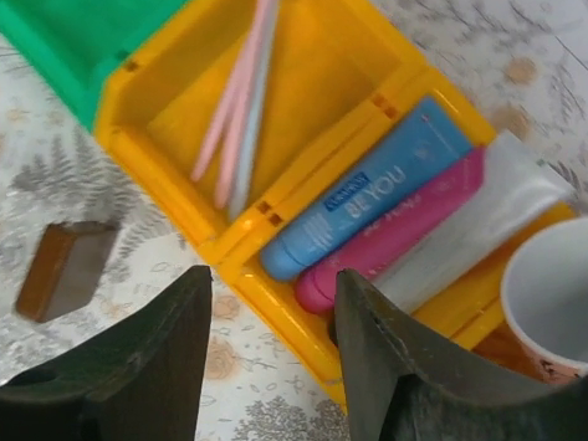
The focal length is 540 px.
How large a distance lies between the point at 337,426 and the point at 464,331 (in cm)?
13.4

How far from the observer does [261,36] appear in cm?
31.3

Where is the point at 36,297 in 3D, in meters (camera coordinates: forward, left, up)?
(0.309, 0.151, -0.045)

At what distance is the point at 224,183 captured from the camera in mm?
358

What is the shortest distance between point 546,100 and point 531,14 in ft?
0.20

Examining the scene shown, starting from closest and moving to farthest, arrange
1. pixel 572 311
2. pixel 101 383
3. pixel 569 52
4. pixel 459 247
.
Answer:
pixel 101 383 → pixel 572 311 → pixel 459 247 → pixel 569 52

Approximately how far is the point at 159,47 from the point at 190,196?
94mm

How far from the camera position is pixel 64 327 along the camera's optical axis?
388 millimetres

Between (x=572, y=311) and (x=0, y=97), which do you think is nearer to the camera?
(x=572, y=311)

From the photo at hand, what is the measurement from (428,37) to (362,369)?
1.065 feet

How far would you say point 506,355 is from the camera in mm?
303

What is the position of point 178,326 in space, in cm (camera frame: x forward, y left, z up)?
(9.9, 2.1, -1.9)

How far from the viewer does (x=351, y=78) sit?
373 mm

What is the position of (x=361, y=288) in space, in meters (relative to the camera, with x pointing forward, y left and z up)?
(0.120, -0.015, -0.015)

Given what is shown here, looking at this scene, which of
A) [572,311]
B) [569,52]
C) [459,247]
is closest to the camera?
[572,311]

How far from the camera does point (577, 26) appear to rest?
0.37 metres

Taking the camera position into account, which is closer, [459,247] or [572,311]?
[572,311]

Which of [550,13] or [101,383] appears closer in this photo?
[101,383]

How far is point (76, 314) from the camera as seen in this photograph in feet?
1.27

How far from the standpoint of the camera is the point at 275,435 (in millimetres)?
385

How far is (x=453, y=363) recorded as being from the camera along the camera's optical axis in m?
0.08

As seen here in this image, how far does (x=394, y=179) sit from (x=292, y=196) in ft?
0.21

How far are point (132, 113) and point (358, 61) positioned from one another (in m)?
0.15
